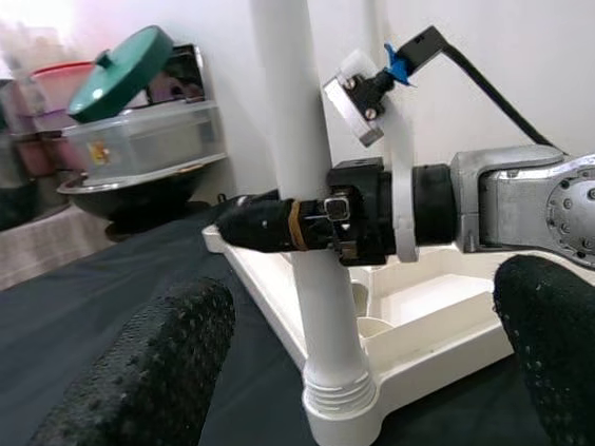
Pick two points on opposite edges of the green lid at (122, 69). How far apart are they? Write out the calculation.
Physical size ≈ 26.5 cm
Edge pixels: (74, 118), (161, 31)
Apparent size = √((161 − 74)² + (118 − 31)²) = 123 px
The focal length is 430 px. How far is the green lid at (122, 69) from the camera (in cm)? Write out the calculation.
Distance from the camera = focal length × physical size / apparent size = 430 × 26.5 / 123 = 92.6 cm
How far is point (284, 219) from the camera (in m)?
0.240
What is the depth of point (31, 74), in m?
1.047
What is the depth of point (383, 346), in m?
0.318
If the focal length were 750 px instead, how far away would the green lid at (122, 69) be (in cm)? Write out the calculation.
Distance from the camera = focal length × physical size / apparent size = 750 × 26.5 / 123 = 161.6 cm
